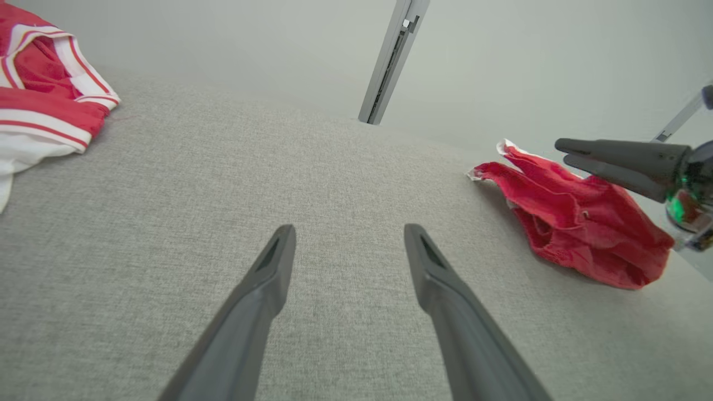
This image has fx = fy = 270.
The distance separating the point at column 80, row 162 and the garment at column 580, row 223 is roughly 0.39 metres.
The depth of the garment at column 580, row 223 is 0.23 metres.
The z-distance from the camera to the point at column 355, row 264 is 0.19 metres.
The estimated depth of the point at column 270, row 309 from the camera is 0.08 metres.
In this image, the depth of the point at column 464, row 117 is roughly 0.80 metres.
The picture puts the point at column 137, row 329 at a depth of 0.12 metres.
In camera coordinates, the point at column 448, row 186 has a depth of 0.31 metres.
